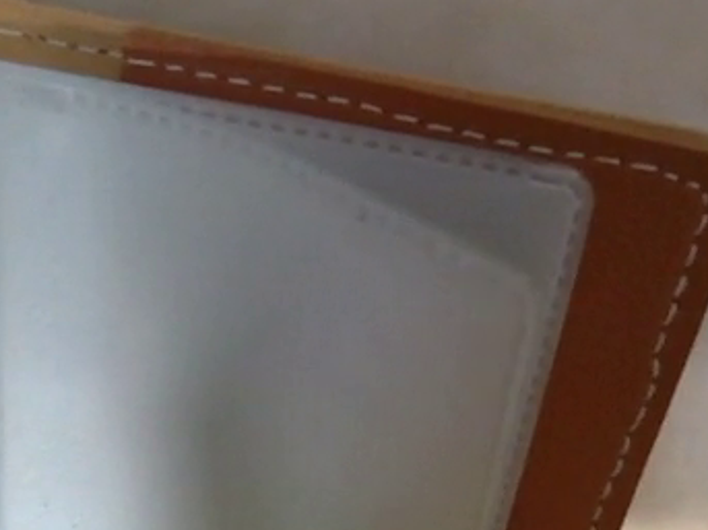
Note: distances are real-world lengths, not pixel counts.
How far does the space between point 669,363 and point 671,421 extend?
0.72 inches

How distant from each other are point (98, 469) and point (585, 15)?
70 millimetres

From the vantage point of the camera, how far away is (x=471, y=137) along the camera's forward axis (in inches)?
3.04

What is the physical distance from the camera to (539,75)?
84 mm

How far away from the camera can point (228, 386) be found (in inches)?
3.34

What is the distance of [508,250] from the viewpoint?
0.262 feet

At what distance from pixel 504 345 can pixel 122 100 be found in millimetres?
44

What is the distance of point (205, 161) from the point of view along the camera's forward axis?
0.08 m

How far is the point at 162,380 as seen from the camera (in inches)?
3.34

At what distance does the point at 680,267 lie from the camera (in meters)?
0.08

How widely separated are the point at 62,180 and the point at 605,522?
6.9 centimetres

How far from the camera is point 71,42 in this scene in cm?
7.7

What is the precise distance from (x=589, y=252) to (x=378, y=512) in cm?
3.6

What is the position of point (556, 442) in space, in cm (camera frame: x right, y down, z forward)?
(2.2, 1.9, 8.6)

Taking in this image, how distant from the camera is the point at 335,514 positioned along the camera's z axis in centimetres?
8.8

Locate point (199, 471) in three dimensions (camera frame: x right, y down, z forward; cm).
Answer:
(-1.7, 2.3, 8.8)

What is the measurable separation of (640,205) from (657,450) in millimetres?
38

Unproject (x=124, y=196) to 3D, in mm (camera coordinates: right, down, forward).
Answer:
(-22, -6, 80)
